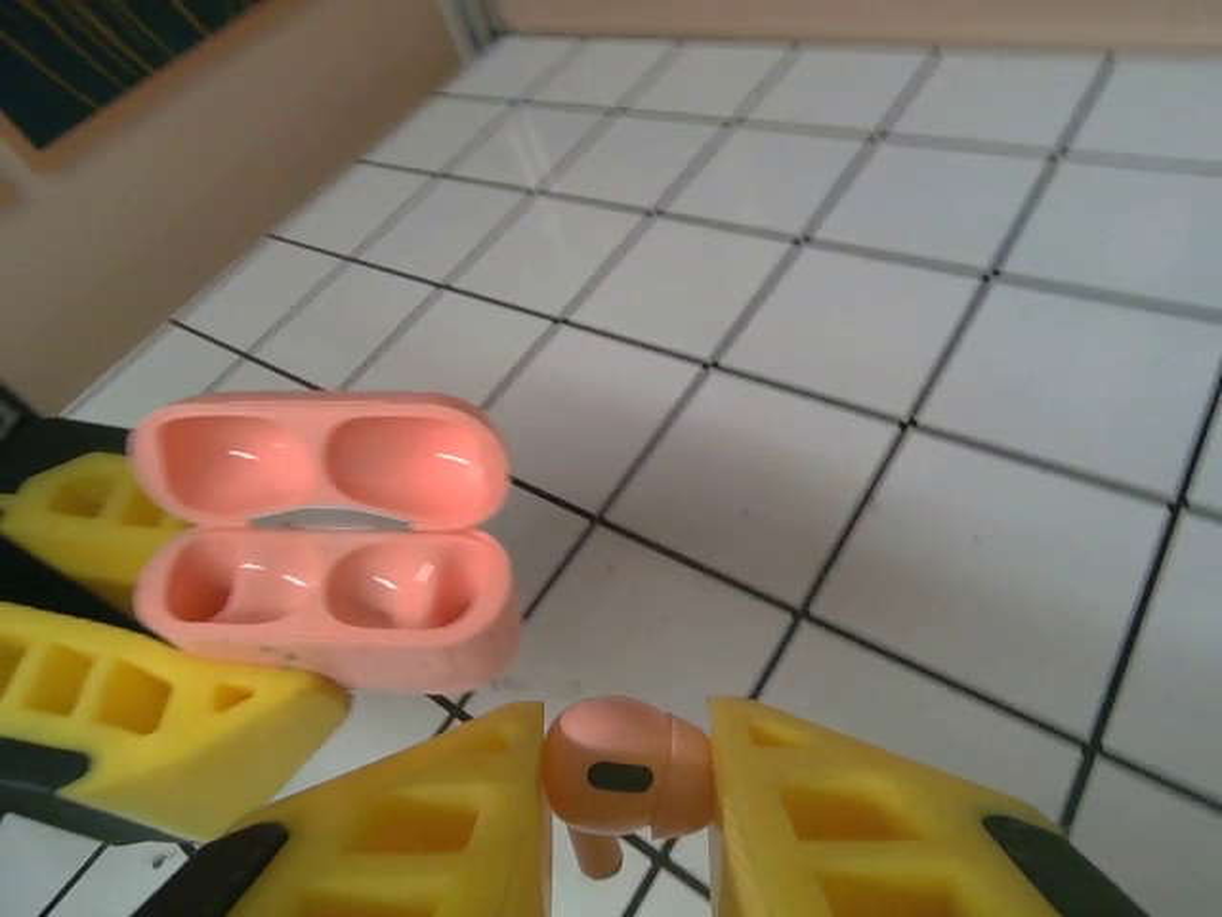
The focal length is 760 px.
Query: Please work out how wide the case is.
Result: 6 cm
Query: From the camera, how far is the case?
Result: 12 cm
